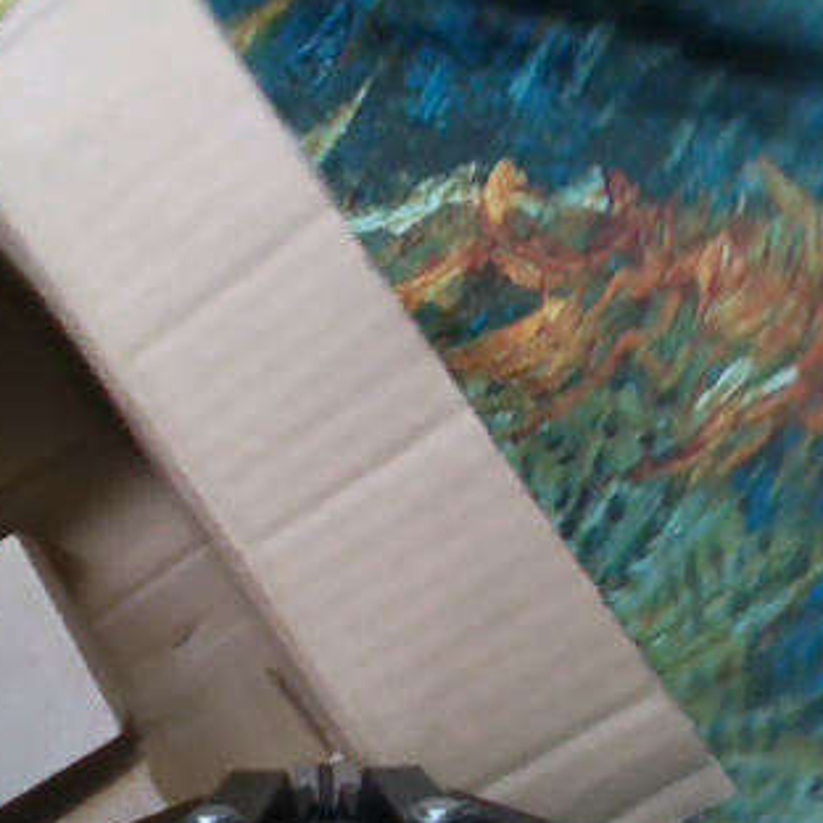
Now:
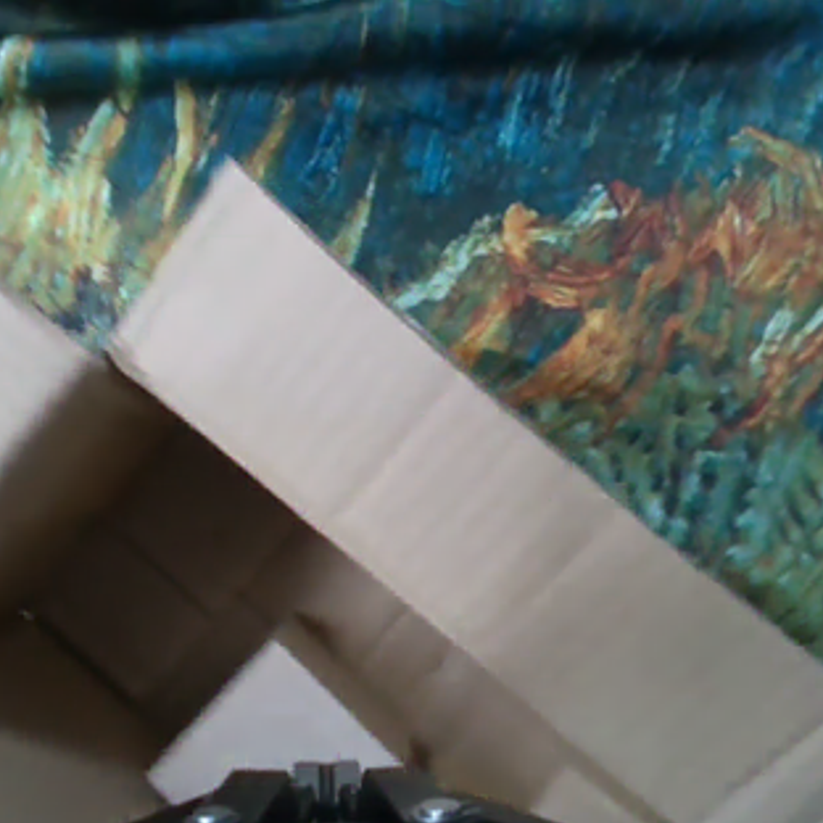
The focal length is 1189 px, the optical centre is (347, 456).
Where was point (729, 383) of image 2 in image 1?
[667, 419]
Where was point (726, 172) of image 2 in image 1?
[730, 199]
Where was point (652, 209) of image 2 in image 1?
[644, 213]
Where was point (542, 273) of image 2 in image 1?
[512, 241]
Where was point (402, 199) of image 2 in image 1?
[391, 117]
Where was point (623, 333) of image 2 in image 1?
[577, 332]
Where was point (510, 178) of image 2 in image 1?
[510, 131]
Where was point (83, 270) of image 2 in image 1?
hidden
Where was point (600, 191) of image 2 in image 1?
[597, 176]
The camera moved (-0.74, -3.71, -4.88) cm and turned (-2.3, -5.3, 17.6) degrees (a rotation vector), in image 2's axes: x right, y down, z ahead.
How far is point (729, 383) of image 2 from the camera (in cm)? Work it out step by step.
Match in image 1: (667, 419)
Lens distortion: small
With the camera's turn undone = (667, 419) rotated by (2.3, 5.3, -17.6) degrees = (753, 255)
Shift in y = 255 - 383 = -128 px
Pixels from centre = 255 - 456 = -201 px
Depth = (focal length * move down - pixels from centre * move ahead) / shift = (1189 * (-3.71) - (-201) * (-4.88)) / (-128) = (-4411.19 - 980.88) / (-128) = -5392.07 / (-128) = 42.1 cm
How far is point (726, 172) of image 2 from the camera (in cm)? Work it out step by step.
Match in image 1: (730, 199)
Lens distortion: small
With the camera's turn undone = (730, 199) rotated by (2.3, 5.3, -17.6) degrees = (750, 14)
Shift in y = 14 - 172 = -158 px
Pixels from centre = 14 - 456 = -442 px
Depth = (focal length * move down - pixels from centre * move ahead) / shift = (1189 * (-3.71) - (-442) * (-4.88)) / (-158) = (-4411.19 - 2156.96) / (-158) = -6568.15 / (-158) = 41.6 cm
